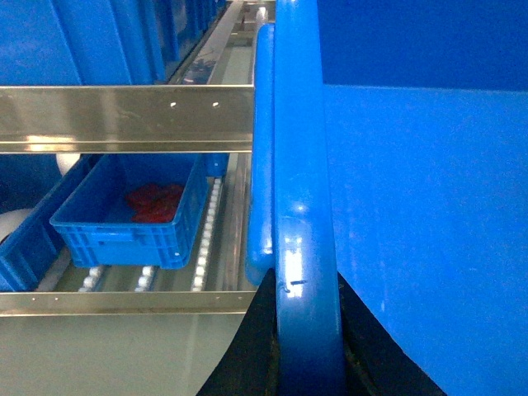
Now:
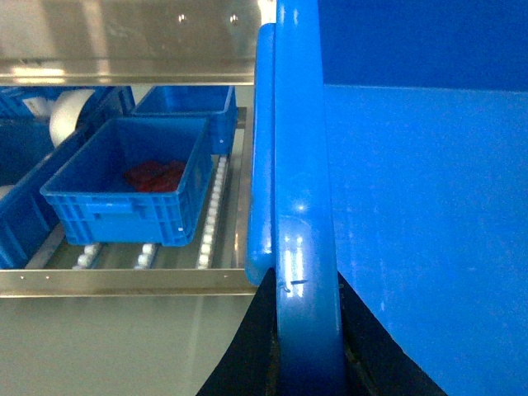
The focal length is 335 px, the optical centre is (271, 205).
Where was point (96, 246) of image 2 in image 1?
[100, 268]
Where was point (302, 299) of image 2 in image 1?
moved
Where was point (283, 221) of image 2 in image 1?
moved
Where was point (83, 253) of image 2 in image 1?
[88, 275]
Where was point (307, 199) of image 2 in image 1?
moved
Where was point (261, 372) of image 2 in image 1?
on the gripper
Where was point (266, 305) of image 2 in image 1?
on the gripper
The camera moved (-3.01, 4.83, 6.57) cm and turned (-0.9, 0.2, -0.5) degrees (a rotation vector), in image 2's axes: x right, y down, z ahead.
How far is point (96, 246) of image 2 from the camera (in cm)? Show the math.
In image 1: (100, 268)
Lens distortion: small
With the camera's turn undone = (100, 268) rotated by (0.9, -0.2, 0.5) degrees = (98, 261)
Parallax in y = 261 - 246 = 15 px
Pixels from centre = 261 - 205 = 56 px
Depth = (focal length * move down - pixels from centre * move ahead) / parallax = (335 * 4.83 - 56 * 6.57) / 15 = (1618.05 - 367.92) / 15 = 1250.13 / 15 = 83.3 cm
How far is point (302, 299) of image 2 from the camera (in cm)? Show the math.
In image 1: it moved, so can't triangulate
Estimated depth ≈ 7.4 cm
